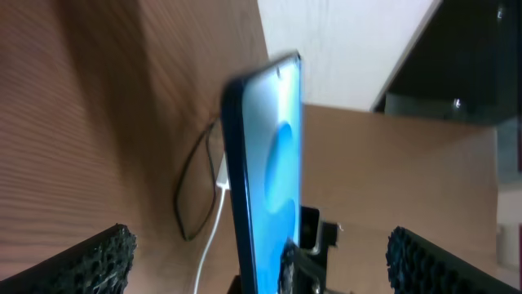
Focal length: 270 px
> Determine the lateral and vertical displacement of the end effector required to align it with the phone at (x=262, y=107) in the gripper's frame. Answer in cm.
Right by 0.1 cm and up by 4.1 cm.
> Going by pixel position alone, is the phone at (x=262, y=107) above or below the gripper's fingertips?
Above.
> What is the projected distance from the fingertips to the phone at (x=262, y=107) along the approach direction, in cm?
~2.8 cm.
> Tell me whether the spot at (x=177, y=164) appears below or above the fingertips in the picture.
Above.
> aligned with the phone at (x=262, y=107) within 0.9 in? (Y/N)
N.
